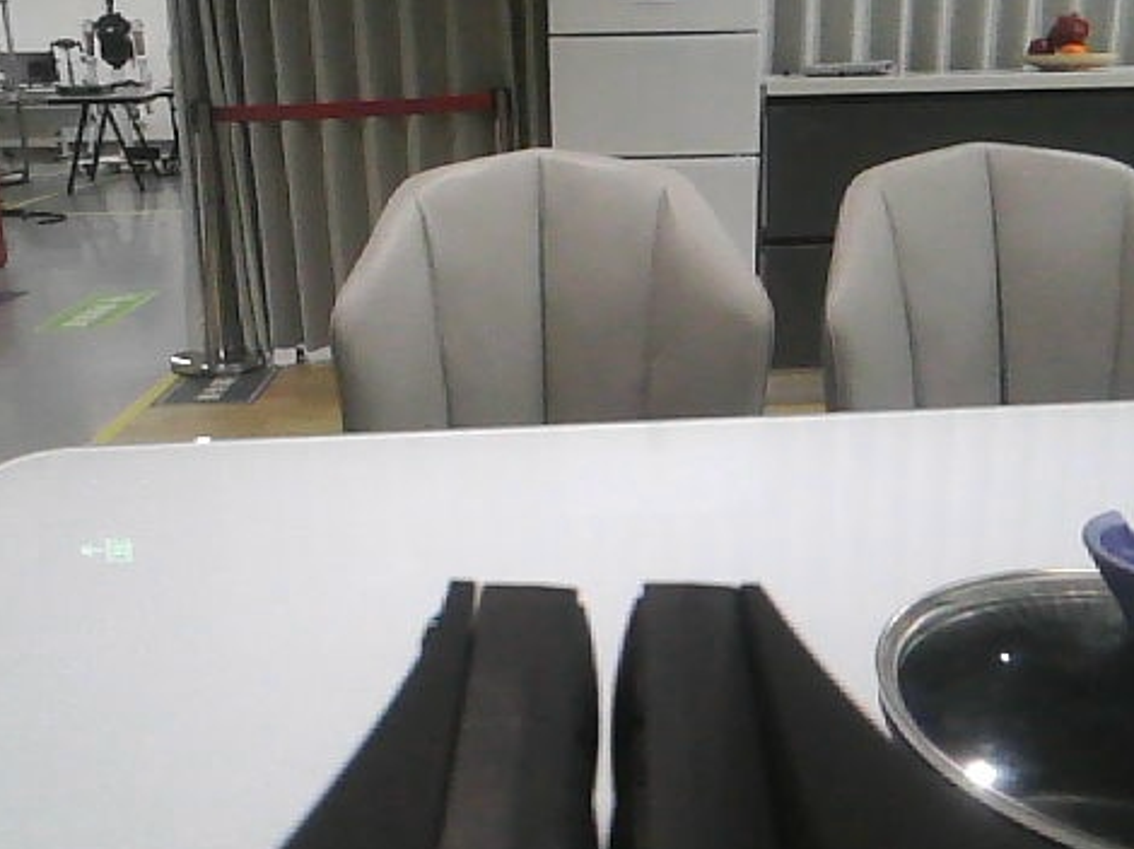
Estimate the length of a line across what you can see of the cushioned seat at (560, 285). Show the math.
Physical size ≈ 41.9 cm
Opposite edges: (339, 295), (754, 277)
Size in the image = √((754 - 339)² + (295 - 277)²) = 415 px
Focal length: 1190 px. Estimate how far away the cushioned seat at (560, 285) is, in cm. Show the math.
Depth = focal length · physical size / size in the image = 1190 · 41.9 / 415 = 120.1 cm
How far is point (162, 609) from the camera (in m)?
0.627
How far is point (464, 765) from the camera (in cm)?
8.8
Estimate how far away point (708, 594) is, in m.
0.115
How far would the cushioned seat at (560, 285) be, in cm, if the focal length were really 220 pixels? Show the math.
Depth = focal length · physical size / size in the image = 220 · 41.9 / 415 = 22.2 cm
